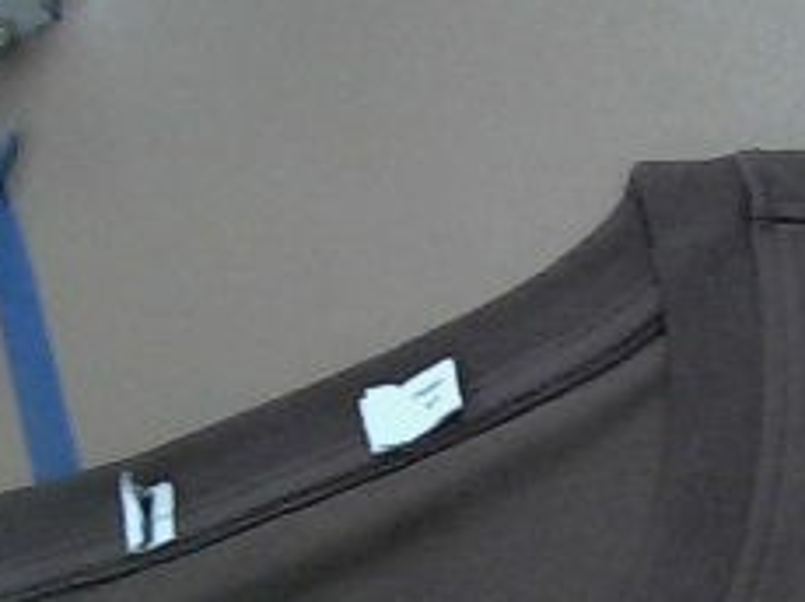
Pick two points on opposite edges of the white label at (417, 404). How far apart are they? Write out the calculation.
Physical size ≈ 1.8 cm
Opposite edges: (364, 425), (455, 389)
Size in the image = √((455 − 364)² + (425 − 389)²) = 98 px
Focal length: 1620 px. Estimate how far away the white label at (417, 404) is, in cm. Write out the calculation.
Depth = focal length × physical size / size in the image = 1620 × 1.8 / 98 = 29.8 cm
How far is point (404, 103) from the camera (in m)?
0.320
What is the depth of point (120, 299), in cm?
32.2
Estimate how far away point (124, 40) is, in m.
0.344
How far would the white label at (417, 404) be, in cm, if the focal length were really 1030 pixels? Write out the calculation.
Depth = focal length × physical size / size in the image = 1030 × 1.8 / 98 = 18.9 cm
